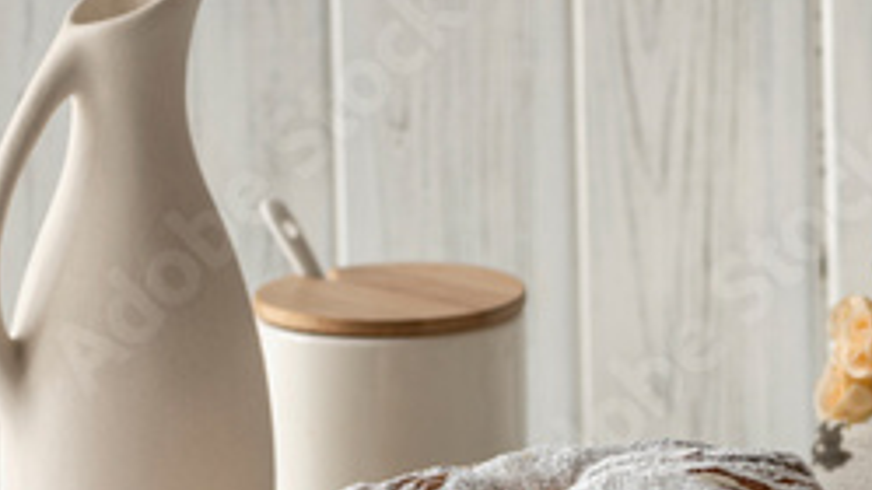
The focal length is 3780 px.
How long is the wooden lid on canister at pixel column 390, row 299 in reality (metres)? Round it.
It's about 0.10 metres long.
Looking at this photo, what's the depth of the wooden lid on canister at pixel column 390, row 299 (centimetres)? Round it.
The depth is 143 centimetres.
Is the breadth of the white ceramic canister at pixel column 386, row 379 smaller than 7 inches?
yep
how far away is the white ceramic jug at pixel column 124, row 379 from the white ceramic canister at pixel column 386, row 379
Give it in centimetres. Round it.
13 centimetres or so.
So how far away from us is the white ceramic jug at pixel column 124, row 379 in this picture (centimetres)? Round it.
The white ceramic jug at pixel column 124, row 379 sits about 130 centimetres away.
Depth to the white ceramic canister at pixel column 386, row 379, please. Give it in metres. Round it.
I'd say 1.40 metres.
